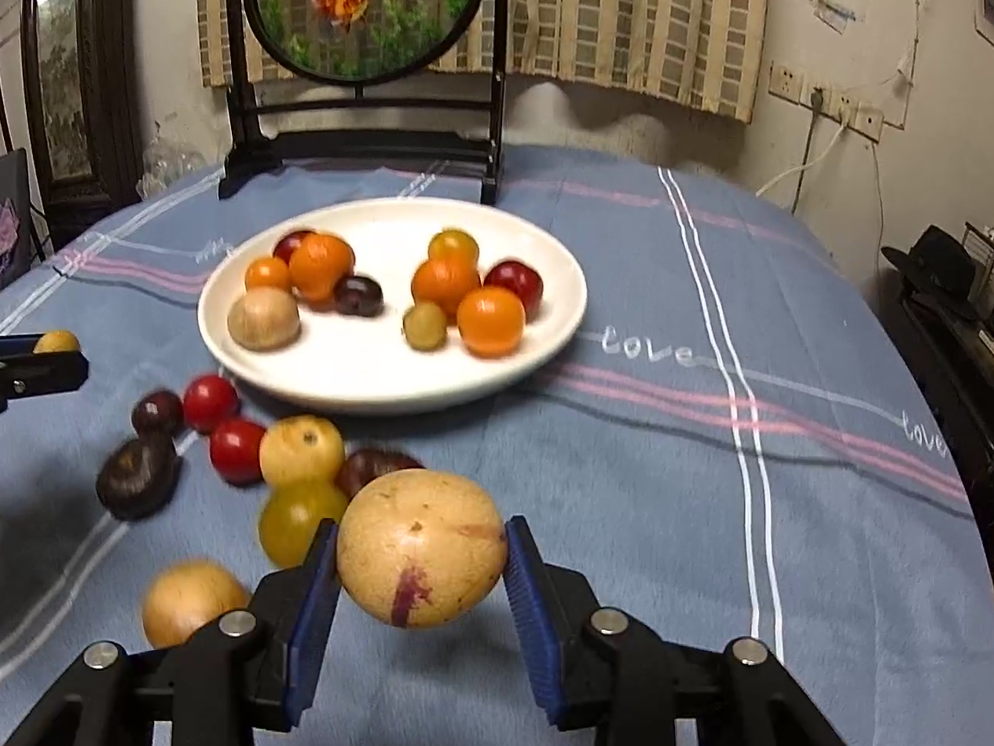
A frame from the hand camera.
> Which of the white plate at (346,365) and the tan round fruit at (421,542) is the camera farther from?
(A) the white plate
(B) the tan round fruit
(A)
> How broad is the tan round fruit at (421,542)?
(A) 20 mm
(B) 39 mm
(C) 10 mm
(B)
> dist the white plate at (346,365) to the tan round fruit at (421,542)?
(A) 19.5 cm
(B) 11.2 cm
(A)
